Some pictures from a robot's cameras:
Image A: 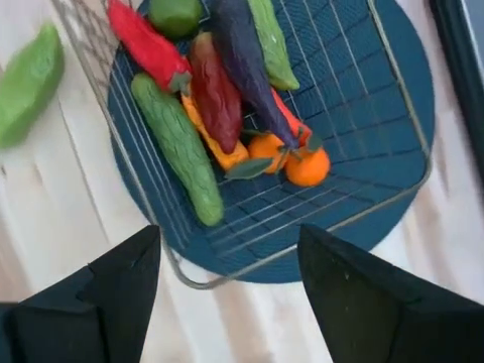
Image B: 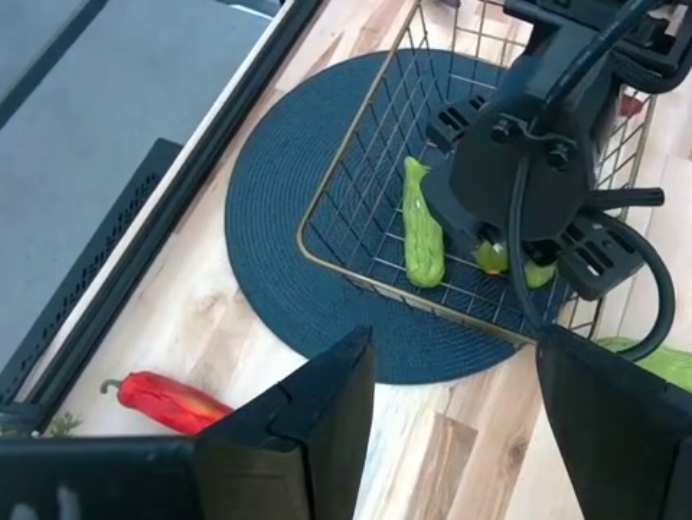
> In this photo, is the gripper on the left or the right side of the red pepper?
right
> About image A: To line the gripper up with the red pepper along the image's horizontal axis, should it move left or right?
left
